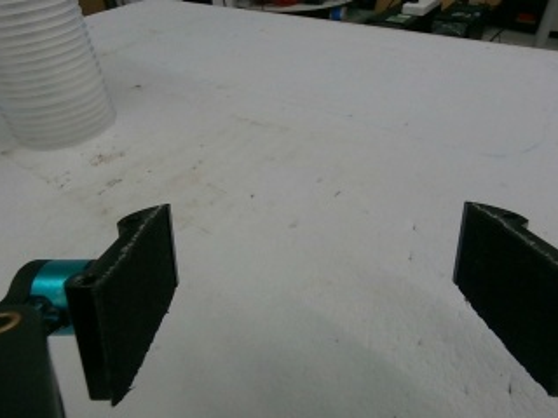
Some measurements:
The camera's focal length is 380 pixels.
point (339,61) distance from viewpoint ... 13.4 inches.
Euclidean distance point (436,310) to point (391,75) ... 9.0 inches.
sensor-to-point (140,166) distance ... 8.9 inches.
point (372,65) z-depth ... 13.0 inches.
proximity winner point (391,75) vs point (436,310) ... Point (436,310).
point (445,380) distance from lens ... 4.7 inches.
